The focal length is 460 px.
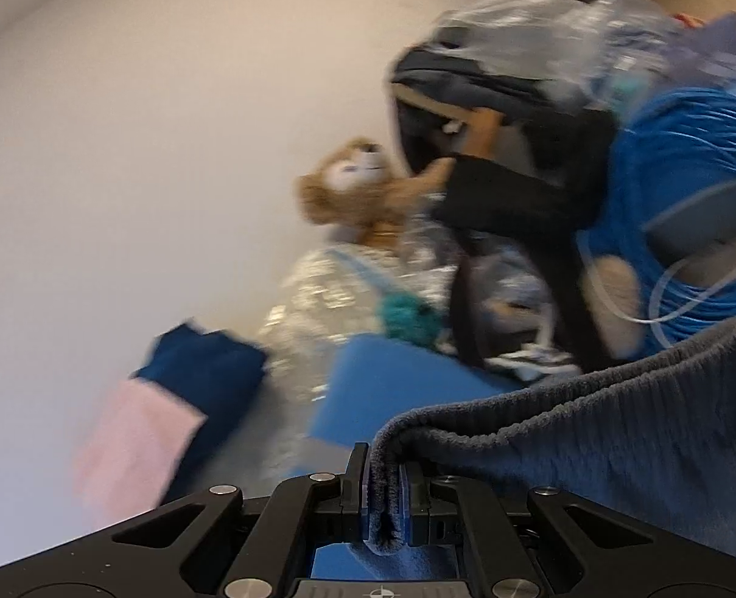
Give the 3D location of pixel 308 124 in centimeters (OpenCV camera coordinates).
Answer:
(-15.9, -46.8, 114.6)

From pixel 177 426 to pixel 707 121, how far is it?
0.74 metres

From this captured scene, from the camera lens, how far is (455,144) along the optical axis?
1051 millimetres

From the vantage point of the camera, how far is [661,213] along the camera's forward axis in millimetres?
469

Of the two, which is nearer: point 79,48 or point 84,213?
point 84,213

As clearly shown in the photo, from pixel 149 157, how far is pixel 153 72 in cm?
34.6

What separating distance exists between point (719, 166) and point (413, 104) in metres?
0.74

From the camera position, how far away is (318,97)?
1.21 meters

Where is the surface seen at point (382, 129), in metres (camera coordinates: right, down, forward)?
(0.037, -0.480, 1.227)

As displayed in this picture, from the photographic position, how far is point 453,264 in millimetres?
630

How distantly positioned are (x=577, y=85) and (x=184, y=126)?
896 mm

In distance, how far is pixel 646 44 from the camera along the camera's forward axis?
0.55 m

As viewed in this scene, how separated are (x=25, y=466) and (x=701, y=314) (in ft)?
3.58

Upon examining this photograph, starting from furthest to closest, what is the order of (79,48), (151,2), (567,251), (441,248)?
1. (151,2)
2. (79,48)
3. (441,248)
4. (567,251)

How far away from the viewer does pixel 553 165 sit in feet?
1.87

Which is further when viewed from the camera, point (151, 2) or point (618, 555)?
point (151, 2)

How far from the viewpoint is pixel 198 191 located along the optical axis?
3.158 ft

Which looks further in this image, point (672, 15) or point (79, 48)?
point (79, 48)

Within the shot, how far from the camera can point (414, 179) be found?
0.89 metres

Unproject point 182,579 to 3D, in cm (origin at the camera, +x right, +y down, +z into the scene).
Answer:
(-3.0, 4.4, 5.8)

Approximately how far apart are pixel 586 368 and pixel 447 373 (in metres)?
0.18

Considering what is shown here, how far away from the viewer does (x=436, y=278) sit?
636 millimetres

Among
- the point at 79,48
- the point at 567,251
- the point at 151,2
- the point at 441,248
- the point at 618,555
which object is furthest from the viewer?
the point at 151,2
